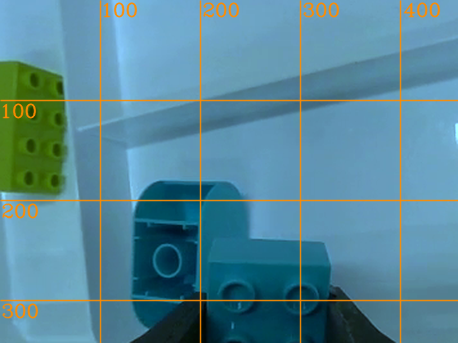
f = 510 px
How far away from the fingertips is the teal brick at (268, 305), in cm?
1.8
